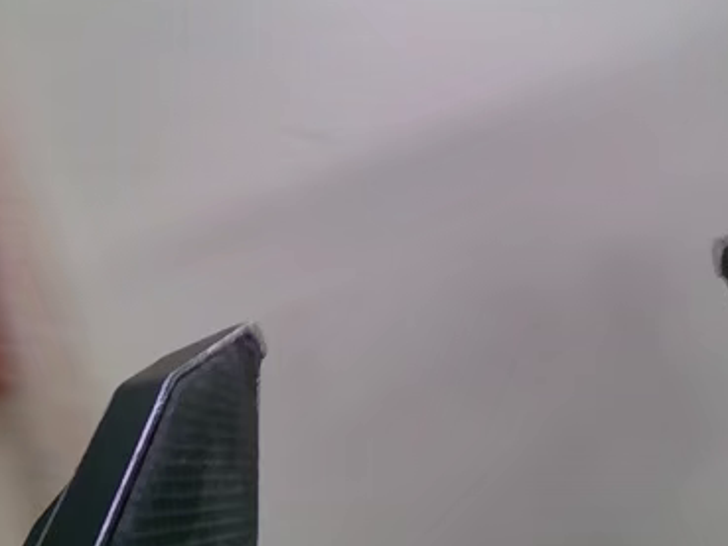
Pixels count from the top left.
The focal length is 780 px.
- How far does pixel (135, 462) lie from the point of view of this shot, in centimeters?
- I'd estimate 6.9 cm.
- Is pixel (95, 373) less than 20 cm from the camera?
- Yes
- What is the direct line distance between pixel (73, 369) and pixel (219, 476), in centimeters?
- Estimated: 6.6 cm.
